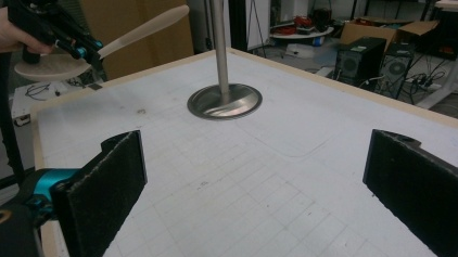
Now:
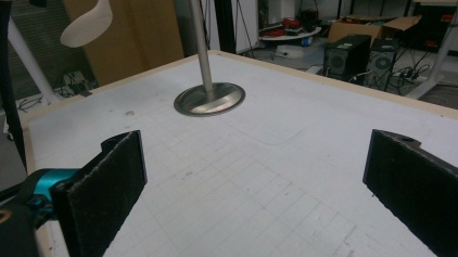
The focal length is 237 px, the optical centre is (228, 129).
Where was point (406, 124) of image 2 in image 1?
[436, 142]
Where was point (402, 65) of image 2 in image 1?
[416, 71]
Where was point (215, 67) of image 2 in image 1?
[230, 67]
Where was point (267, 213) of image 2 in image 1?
[289, 234]
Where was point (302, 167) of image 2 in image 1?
[325, 184]
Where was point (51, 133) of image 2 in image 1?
[60, 129]
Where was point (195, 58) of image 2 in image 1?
[209, 55]
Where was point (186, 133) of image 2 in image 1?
[200, 138]
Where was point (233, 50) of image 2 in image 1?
[245, 47]
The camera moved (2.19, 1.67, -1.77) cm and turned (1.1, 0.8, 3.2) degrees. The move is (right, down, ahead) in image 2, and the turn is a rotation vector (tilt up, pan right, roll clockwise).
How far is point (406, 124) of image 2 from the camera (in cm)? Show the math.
In image 1: (436, 142)
Lens distortion: small
With the camera's turn undone = (436, 142) rotated by (-1.1, -0.8, -3.2) degrees = (431, 135)
Parallax in x = 431 - 406 = 25 px
Pixels from centre = 431 - 228 = 203 px
Depth = (focal length * move right - pixels from centre * move ahead) / parallax = (237 * 2.19 - 203 * (-1.77)) / 25 = (519.03 - (-359.31)) / 25 = 878.34 / 25 = 35.1 cm
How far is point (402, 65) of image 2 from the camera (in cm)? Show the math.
In image 1: (416, 71)
Lens distortion: small
With the camera's turn undone = (416, 71) rotated by (-1.1, -0.8, -3.2) degrees = (406, 66)
Parallax in x = 406 - 402 = 4 px, too small to triangulate
Depth ~ 198.5 cm
